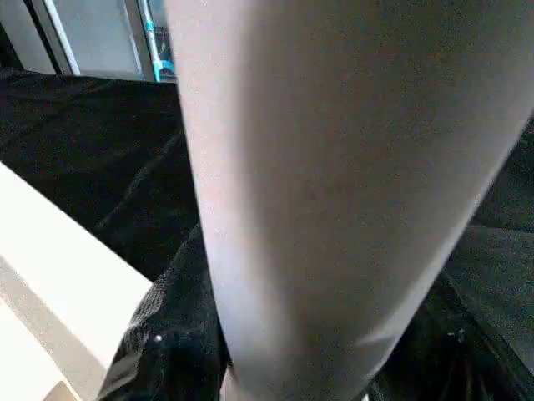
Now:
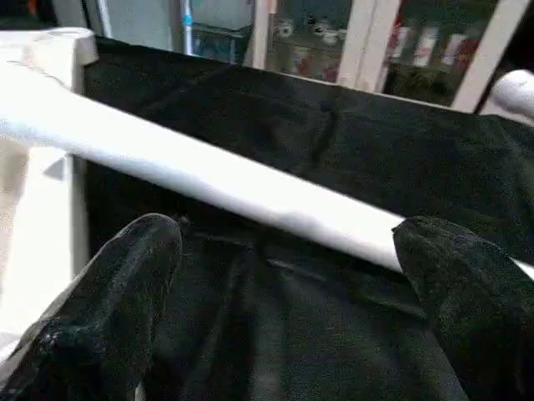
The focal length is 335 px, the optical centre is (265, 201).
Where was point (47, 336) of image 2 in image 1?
on the gripper
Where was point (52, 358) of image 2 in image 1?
on the gripper
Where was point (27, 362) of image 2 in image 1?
on the gripper
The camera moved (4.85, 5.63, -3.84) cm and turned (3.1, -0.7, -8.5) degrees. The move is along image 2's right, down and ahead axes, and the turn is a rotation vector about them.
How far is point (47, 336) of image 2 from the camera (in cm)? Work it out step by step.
Match in image 1: it moves with the camera, so can't triangulate
Depth by eye ≈ 5.4 cm
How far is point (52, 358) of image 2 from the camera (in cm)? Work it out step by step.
Match in image 1: it moves with the camera, so can't triangulate
Depth by eye ≈ 5.3 cm
